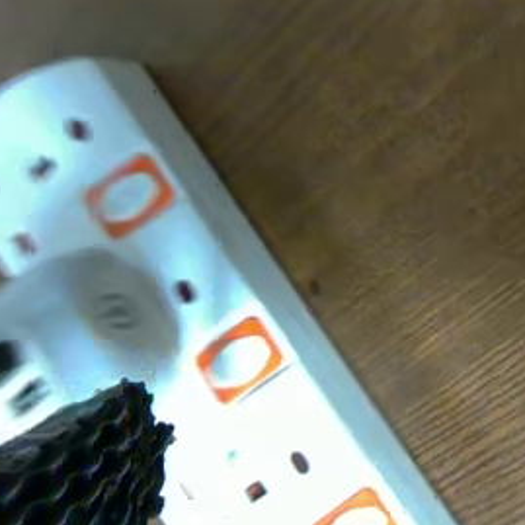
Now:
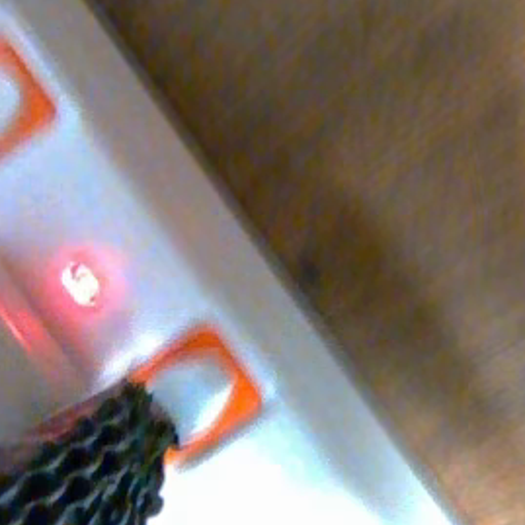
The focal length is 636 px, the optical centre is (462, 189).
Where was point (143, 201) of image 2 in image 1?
[220, 245]
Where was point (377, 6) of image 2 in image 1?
[351, 132]
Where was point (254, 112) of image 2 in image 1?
[282, 194]
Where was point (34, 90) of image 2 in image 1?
[163, 187]
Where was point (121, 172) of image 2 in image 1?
[209, 229]
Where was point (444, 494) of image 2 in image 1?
[401, 433]
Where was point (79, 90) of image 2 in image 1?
[185, 186]
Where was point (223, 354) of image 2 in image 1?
[263, 334]
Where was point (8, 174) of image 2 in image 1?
[147, 233]
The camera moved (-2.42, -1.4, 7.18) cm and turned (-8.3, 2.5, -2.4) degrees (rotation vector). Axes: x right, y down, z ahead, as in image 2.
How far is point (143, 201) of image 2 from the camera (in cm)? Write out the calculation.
In image 1: (220, 245)
Lens distortion: small
Without the rotation = (220, 245) rotated by (8.3, -2.5, 2.4) degrees = (188, 142)
Shift in y = 142 - 201 = -59 px
Pixels from centre = 142 - 189 = -47 px
Depth = (focal length * move down - pixels from centre * move ahead) / shift = (636 * (-1.4) - (-47) * 7.18) / (-59) = (-890.4 - (-337.46)) / (-59) = -552.94 / (-59) = 9.4 cm
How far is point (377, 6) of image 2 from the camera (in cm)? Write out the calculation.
In image 1: (351, 132)
Lens distortion: small
Without the rotation = (351, 132) rotated by (8.3, -2.5, 2.4) degrees = (324, 31)
Shift in x = 324 - 377 = -53 px
Pixels from centre = 324 - 462 = -138 px
Depth = (focal length * move right - pixels from centre * move ahead) / shift = (636 * (-2.42) - (-138) * 7.18) / (-53) = (-1539.12 - (-990.84)) / (-53) = -548.28 / (-53) = 10.3 cm
